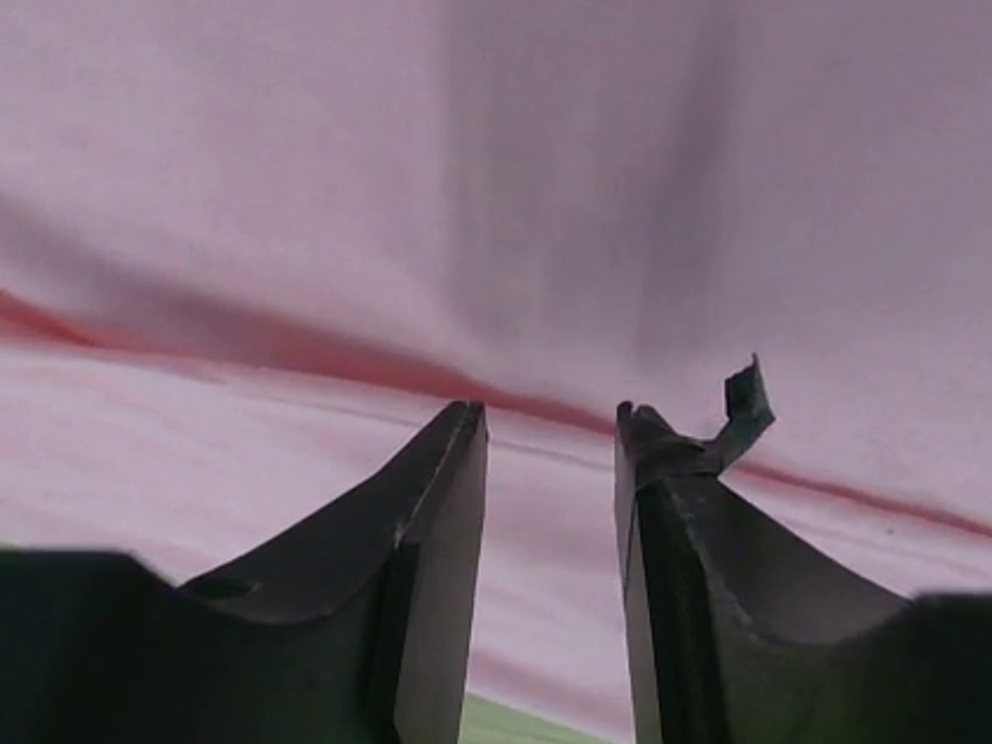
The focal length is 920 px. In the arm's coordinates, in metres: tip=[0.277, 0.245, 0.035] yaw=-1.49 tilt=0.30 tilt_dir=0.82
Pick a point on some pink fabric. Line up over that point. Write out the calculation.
Pink fabric: at (275, 102)
Going straight down, the gripper lands at: (575, 334)
Gap right in the image ≈ -0.049 m
Gap up in the image ≈ 0.042 m
Image right, in the arm's axes = (cos(yaw), sin(yaw)) = (cos(-1.49), sin(-1.49)) = (0.081, -0.997)
Image up, in the arm's axes = (-sin(yaw), cos(yaw)) = (0.997, 0.081)
Move = gap right × image right + gap up × image up = -0.049 × (0.081, -0.997) + 0.042 × (0.997, 0.081) = (0.038, 0.052) m
Target = tip + move = (0.277, 0.245) + (0.038, 0.052) = (0.315, 0.297) m
Distance to move = √(0.038² + 0.052²) = 0.064 m
Lined up to begin with (within 0.02 m)? 0.064 ≥ 0.02, so no
